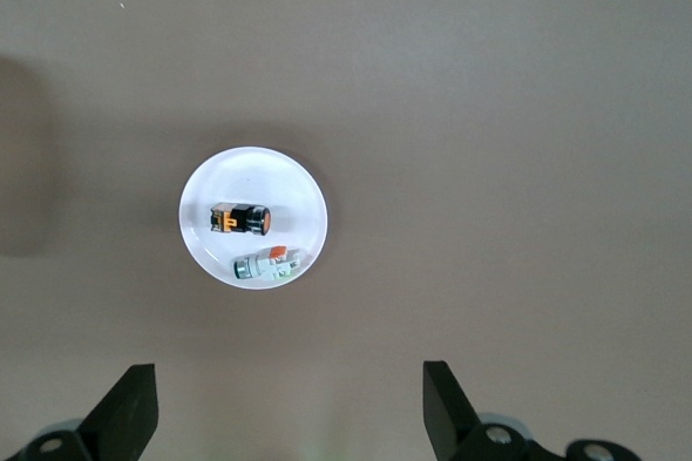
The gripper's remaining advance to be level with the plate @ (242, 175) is 40.8 cm.
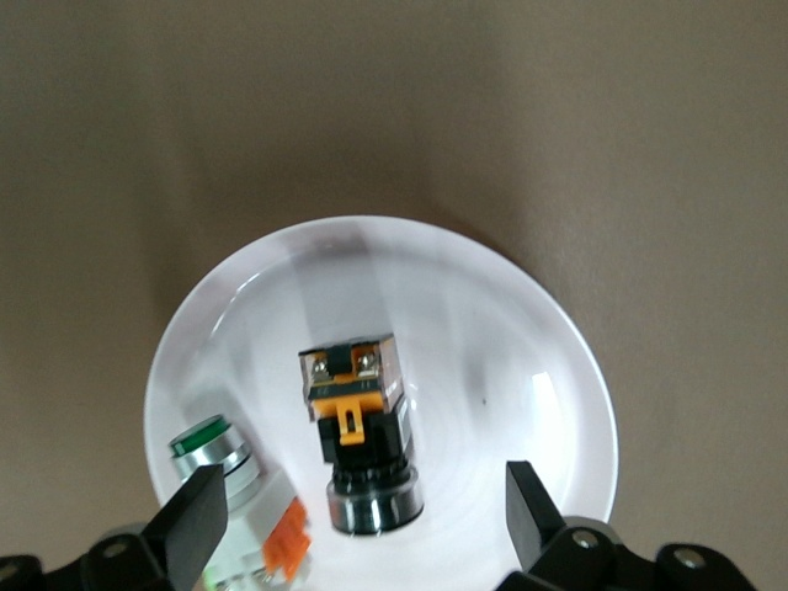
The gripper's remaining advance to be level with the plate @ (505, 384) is 2.4 cm.
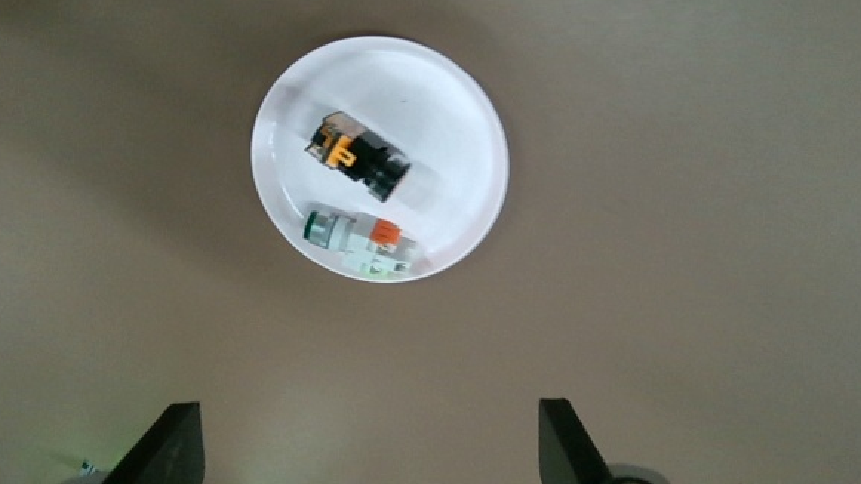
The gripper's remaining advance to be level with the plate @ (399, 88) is 25.0 cm.
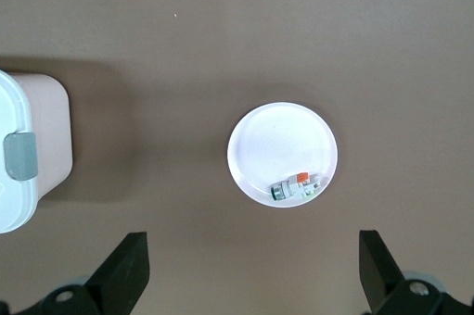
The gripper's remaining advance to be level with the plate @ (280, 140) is 44.6 cm.
